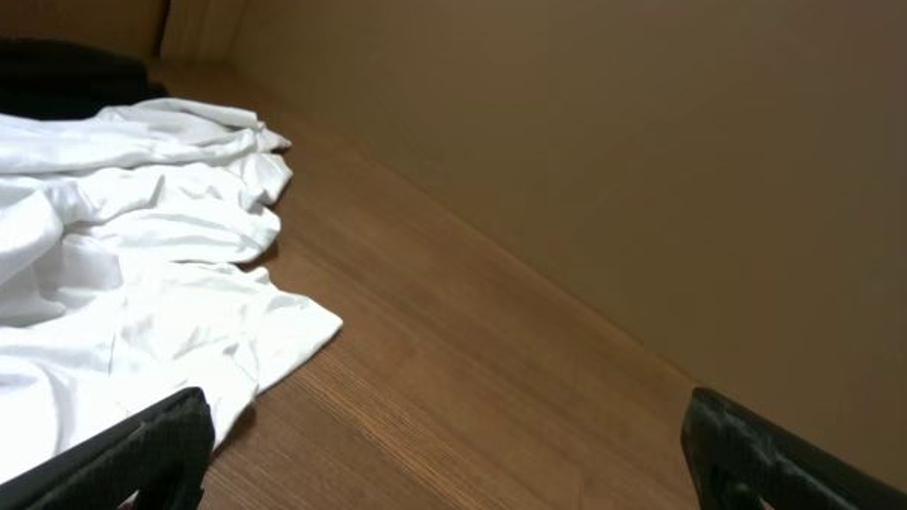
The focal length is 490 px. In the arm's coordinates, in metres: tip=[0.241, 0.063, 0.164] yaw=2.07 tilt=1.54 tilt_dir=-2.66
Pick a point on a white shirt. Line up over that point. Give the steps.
White shirt: pixel (106, 255)
Spot straight below the gripper: below the picture
Offset right in the picture ≈ -0.150 m
Offset up in the picture ≈ 0.192 m
Picture right, in the arm's axes = (cos(yaw), sin(yaw)) = (cos(2.07), sin(2.07)) = (-0.479, 0.878)
Picture up, in the arm's axes = (-sin(yaw), cos(yaw)) = (-0.878, -0.479)
Move = offset right · picture right + offset up · picture up = -0.150 · (-0.479, 0.878) + 0.192 · (-0.878, -0.479) = (-0.097, -0.224) m
New position = tip + move = (0.241, 0.063) + (-0.097, -0.224) = (0.144, -0.161) m
Length of the move = √((-0.097)² + (-0.224)²) = 0.244 m
Lined up before moving (within 0.02 m)? 0.244 ≥ 0.02, so no
